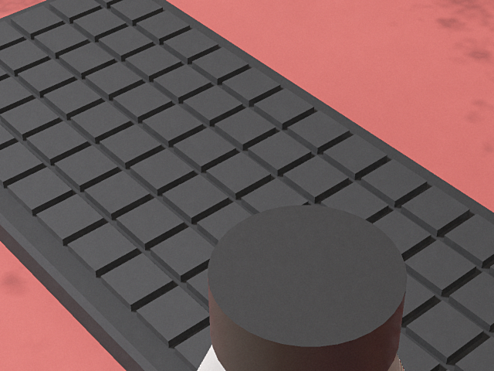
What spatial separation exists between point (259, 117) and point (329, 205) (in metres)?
0.054

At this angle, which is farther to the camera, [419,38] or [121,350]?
[419,38]

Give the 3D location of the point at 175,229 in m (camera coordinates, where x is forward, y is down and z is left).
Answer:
(0.346, 0.015, 0.023)

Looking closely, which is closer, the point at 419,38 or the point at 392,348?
the point at 392,348

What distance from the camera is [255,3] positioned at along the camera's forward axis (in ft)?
1.592

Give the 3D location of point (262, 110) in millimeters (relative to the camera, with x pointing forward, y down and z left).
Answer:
(394, -28, -6)

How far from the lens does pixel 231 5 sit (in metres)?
0.484

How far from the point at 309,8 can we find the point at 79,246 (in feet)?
0.636

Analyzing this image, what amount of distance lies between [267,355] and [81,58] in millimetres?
289

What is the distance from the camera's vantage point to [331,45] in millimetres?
458

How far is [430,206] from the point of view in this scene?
13.83 inches

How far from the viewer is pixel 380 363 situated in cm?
15.7

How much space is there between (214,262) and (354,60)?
0.300 m

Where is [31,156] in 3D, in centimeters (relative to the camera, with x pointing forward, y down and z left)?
(37.4, -1.0, 7.7)

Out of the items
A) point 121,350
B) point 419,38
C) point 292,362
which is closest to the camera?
point 292,362

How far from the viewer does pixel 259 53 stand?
45.3cm

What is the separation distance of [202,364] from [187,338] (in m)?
0.135

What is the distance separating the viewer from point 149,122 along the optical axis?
1.274ft

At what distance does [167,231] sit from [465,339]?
10.1 centimetres

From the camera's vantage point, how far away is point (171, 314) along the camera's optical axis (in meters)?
0.315

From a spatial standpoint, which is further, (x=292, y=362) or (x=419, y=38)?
(x=419, y=38)

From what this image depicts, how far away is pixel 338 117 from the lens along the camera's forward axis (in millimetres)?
394

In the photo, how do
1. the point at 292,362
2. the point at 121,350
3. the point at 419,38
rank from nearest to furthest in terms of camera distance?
the point at 292,362 → the point at 121,350 → the point at 419,38
